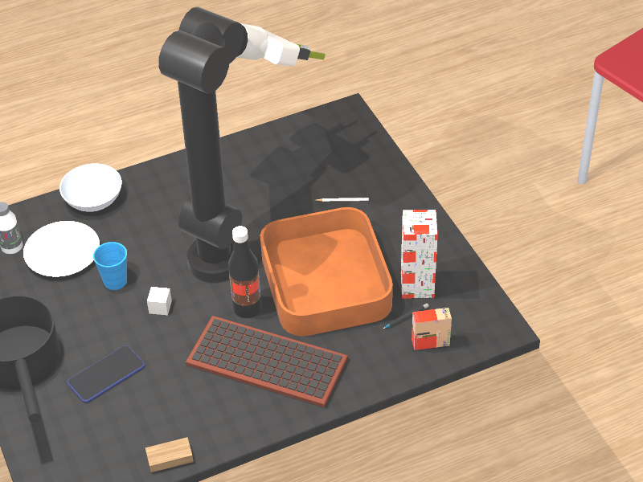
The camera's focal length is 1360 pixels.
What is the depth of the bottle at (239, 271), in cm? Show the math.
True size ~ 6.0 cm
Endpoints: (229, 273), (258, 270)
Size in pixels = sqrt((258 - 229)**2 + (273 - 270)**2) = 29 px
Distance = focal length * true size / size in pixels = 1360 * 6.0 / 29 = 281.4 cm
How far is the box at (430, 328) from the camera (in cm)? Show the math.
True size ~ 7.8 cm
Endpoints: (412, 331), (450, 326)
Size in pixels = sqrt((450 - 412)**2 + (331 - 326)**2) = 38 px
Distance = focal length * true size / size in pixels = 1360 * 7.8 / 38 = 279.2 cm
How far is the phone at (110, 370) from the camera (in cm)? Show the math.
True size ~ 14.6 cm
Endpoints: (75, 393), (136, 354)
Size in pixels = sqrt((136 - 75)**2 + (393 - 354)**2) = 72 px
Distance = focal length * true size / size in pixels = 1360 * 14.6 / 72 = 275.8 cm
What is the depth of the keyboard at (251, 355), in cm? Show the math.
True size ~ 30.0 cm
Endpoints: (198, 339), (336, 381)
Size in pixels = sqrt((336 - 198)**2 + (381 - 339)**2) = 144 px
Distance = focal length * true size / size in pixels = 1360 * 30.0 / 144 = 283.3 cm
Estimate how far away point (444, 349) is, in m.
2.754
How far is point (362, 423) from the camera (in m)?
3.497
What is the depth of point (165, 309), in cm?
282.0
